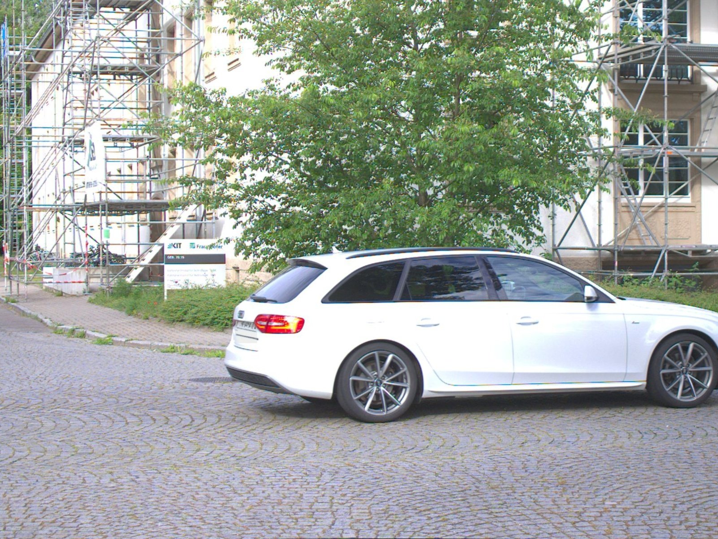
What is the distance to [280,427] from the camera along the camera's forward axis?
12.2 m

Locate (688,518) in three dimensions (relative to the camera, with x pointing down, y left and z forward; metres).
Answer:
(1.35, -1.80, 8.40)

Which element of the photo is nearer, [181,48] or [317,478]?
[317,478]

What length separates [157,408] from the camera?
44.2ft

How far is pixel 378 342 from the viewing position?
40.8 ft

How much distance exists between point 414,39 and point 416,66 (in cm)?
294

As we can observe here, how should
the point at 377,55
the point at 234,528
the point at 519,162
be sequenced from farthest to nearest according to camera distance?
1. the point at 377,55
2. the point at 519,162
3. the point at 234,528

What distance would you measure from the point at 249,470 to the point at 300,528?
217 cm

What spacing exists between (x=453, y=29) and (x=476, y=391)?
15238 millimetres

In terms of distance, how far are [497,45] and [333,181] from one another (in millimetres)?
3657

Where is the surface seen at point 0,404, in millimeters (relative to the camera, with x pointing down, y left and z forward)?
(1185, 3165, 13622)

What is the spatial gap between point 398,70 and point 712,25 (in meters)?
10.2

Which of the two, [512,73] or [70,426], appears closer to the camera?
[70,426]

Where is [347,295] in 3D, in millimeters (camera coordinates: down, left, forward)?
(209, 92, 12423)

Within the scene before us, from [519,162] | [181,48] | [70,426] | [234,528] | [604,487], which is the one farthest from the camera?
[181,48]

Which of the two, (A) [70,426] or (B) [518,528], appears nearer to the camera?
(B) [518,528]

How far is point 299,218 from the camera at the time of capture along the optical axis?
1067 inches

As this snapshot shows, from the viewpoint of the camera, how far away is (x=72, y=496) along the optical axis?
8898 mm

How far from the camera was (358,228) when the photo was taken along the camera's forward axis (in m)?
28.5

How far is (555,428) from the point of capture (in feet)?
40.5

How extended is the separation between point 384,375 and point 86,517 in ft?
14.7

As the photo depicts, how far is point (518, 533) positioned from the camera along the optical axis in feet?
26.4

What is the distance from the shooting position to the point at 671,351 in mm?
13253
